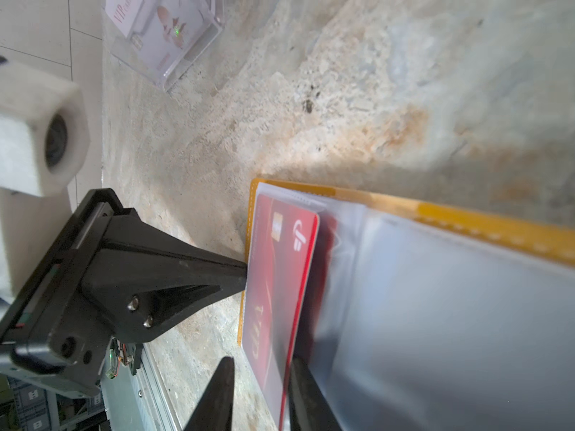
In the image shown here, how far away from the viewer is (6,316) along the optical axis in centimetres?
8.4

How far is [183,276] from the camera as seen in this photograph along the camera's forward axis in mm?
118

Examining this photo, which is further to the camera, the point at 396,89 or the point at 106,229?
the point at 106,229

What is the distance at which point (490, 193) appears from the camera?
0.08 metres

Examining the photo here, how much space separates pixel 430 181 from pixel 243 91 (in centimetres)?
11.5

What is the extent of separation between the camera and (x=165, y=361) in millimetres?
266

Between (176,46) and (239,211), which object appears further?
(176,46)

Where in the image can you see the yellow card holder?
[484,227]

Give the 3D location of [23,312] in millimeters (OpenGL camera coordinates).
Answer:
(-114, -39, -88)

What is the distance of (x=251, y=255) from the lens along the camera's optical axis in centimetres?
13.1

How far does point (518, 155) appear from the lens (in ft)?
0.24

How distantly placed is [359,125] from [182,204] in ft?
0.57

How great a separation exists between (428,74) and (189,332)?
0.789ft

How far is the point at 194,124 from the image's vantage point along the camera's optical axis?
195 mm

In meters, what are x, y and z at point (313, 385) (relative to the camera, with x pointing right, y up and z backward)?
(0.008, -0.049, -0.073)

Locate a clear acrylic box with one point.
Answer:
[167,37]

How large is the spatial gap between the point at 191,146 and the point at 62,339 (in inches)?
5.99

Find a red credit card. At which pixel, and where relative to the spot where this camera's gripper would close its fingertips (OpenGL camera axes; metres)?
[279, 279], offset (0.009, 0.031, -0.010)

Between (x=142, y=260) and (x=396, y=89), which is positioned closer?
(x=396, y=89)

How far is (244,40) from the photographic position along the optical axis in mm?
148
